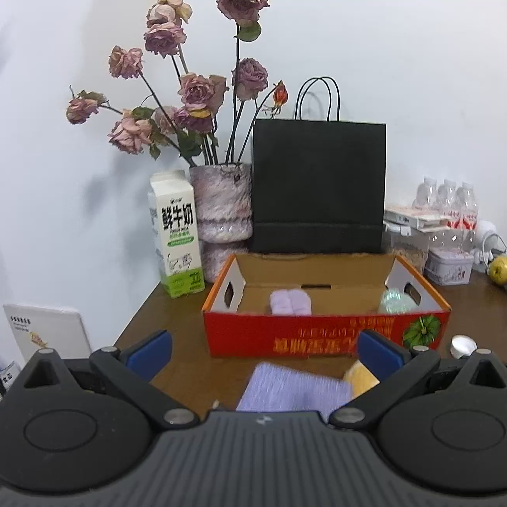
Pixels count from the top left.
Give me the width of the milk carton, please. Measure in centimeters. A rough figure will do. 8cm or so.
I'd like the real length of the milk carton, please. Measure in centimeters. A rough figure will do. Somewhere around 23cm.
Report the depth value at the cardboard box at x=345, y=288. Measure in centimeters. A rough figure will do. 56cm from the camera.
